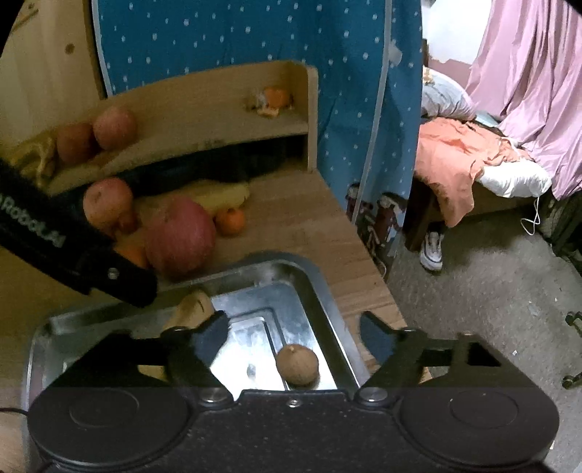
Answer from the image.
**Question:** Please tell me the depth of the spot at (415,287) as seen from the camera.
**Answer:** around 1081 millimeters

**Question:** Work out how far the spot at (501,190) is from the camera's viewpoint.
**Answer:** around 971 millimeters

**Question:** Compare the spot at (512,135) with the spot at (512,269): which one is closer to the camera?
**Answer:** the spot at (512,269)

